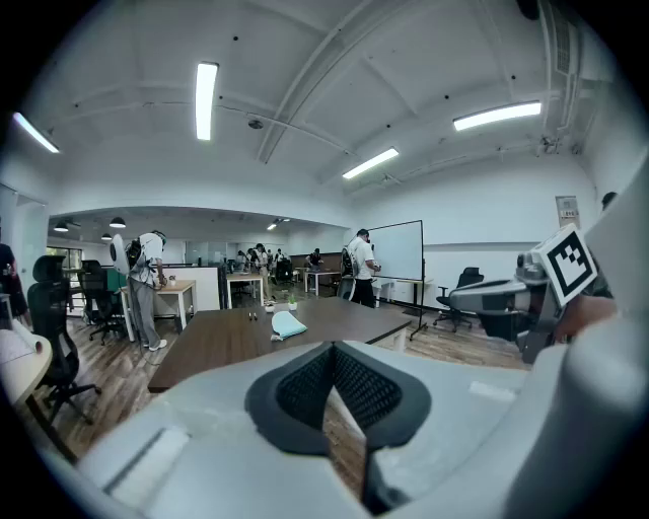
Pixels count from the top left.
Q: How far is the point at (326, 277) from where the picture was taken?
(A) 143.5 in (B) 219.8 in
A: (B) 219.8 in
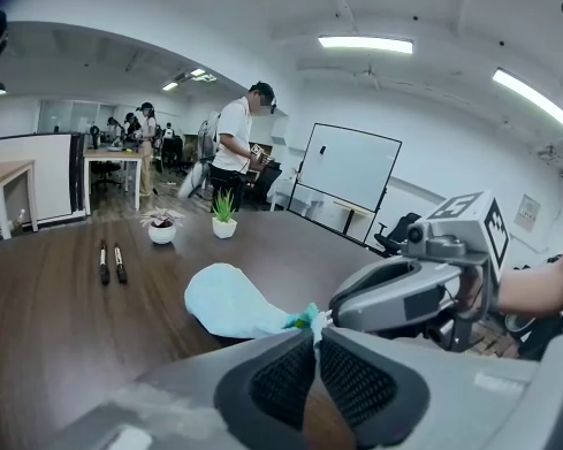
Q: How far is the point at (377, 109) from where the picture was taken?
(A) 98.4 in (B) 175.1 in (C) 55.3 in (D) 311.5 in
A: (A) 98.4 in
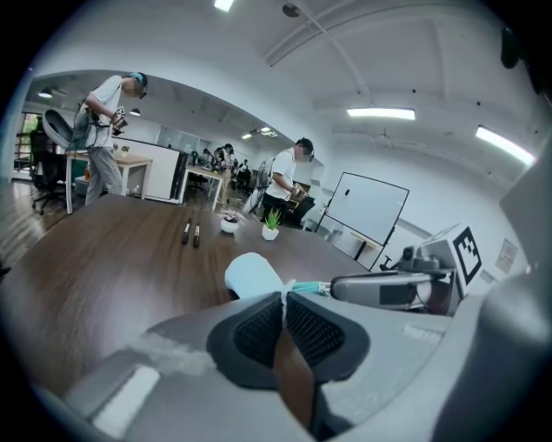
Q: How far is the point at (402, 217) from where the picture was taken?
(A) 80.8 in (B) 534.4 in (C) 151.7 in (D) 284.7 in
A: (A) 80.8 in
